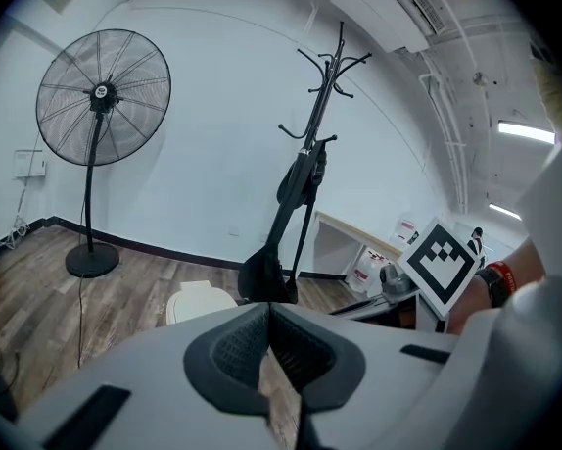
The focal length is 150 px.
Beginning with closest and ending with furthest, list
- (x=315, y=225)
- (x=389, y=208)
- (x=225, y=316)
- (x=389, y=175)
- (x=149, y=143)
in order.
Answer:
(x=225, y=316) < (x=149, y=143) < (x=315, y=225) < (x=389, y=175) < (x=389, y=208)

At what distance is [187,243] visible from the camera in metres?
1.102

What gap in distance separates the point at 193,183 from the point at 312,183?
880 millimetres

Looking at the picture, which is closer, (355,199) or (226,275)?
(226,275)

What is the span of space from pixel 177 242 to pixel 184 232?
4.41 inches

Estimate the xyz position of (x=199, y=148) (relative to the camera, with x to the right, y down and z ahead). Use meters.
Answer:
(-0.590, -0.570, 0.934)

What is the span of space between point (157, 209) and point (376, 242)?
1578 millimetres

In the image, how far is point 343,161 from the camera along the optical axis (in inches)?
55.61

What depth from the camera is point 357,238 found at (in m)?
1.008

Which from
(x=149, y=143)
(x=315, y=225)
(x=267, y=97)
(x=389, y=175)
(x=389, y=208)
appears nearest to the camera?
(x=149, y=143)

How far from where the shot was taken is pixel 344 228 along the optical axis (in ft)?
3.696

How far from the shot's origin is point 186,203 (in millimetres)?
1014

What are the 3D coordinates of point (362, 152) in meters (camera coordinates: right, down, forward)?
(0.913, -0.803, 1.473)

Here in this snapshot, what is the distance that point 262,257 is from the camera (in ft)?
1.888

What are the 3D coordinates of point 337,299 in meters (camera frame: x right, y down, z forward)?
(0.644, 0.831, 1.526)

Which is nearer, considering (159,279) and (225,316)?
(225,316)

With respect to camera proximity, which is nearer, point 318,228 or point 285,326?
point 285,326

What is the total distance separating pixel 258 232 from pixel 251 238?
88mm

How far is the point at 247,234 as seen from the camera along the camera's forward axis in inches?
50.29

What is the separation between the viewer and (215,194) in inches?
42.61

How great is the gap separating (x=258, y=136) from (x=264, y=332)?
4.123 feet

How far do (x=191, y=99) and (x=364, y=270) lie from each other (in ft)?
8.403

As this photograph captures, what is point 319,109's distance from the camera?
1.946 ft
